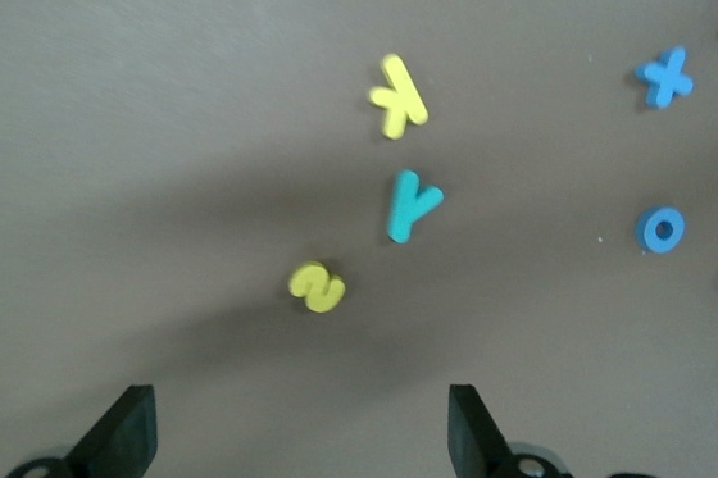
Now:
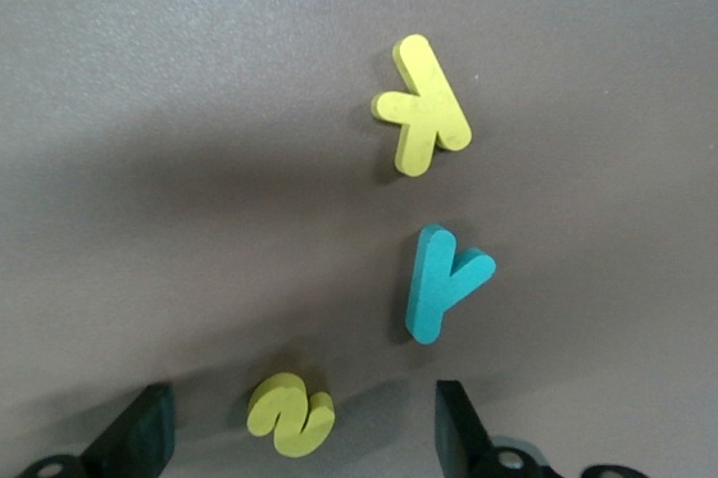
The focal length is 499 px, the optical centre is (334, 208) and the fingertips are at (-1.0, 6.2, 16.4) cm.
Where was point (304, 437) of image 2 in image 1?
[326, 299]
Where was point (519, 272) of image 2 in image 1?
[459, 202]
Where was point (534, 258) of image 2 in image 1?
[468, 193]
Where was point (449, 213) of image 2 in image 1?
[415, 162]
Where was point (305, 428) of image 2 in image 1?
[327, 293]
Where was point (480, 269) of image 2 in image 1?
[434, 197]
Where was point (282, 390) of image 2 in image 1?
[312, 268]
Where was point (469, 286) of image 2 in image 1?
[427, 207]
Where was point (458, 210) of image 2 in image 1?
[421, 161]
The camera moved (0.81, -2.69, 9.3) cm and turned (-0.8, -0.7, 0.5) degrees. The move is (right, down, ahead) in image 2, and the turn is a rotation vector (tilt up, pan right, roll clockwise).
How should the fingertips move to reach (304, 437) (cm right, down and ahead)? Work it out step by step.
Match in image 1: (326, 299)
Lens distortion: small
With the camera's turn undone = (326, 299) rotated by (0.8, 0.7, -0.5) degrees = (333, 292)
Shift in y = 292 - 437 = -145 px
Pixels from centre = 292 - 208 = 84 px
Depth = (focal length * move down - pixels from centre * move ahead) / shift = (499 * (-2.69) - 84 * 9.3) / (-145) = (-1342.31 - 781.2) / (-145) = -2123.51 / (-145) = 14.6 cm
Right of the camera = (x - centre x) * depth / focal length = (304 - 334) * 14.6 / 499 = -0.9 cm
Down from the camera = (y - centre y) * depth / focal length = (437 - 208) * 14.6 / 499 = 6.7 cm
From the fingertips = (right, down, depth) - fingertips = (-0.9, 6.7, 14.6) - (-1.0, 6.2, 16.4) = (0.1, 0.5, -1.8) cm
Would the fingertips close on that exact spot? yes
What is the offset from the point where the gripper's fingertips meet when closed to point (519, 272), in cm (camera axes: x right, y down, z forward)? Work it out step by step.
Match in image 1: (459, 202)
Lens distortion: small
With the camera's turn undone = (459, 202) rotated by (0.8, 0.7, -0.5) degrees = (465, 194)
Shift in y = 194 - 272 = -78 px
Pixels from centre = 194 - 208 = -14 px
Depth = (focal length * move down - pixels from centre * move ahead) / shift = (499 * (-2.69) - (-14) * 9.3) / (-78) = (-1342.31 - (-130.2)) / (-78) = -1212.11 / (-78) = 15.5 cm
Right of the camera = (x - centre x) * depth / focal length = (519 - 334) * 15.5 / 499 = 5.7 cm
Down from the camera = (y - centre y) * depth / focal length = (272 - 208) * 15.5 / 499 = 2.0 cm
From the fingertips = (right, down, depth) - fingertips = (5.7, 2.0, 15.5) - (-1.0, 6.2, 16.4) = (6.7, -4.2, -0.9) cm
Would the fingertips close on that exact spot? no
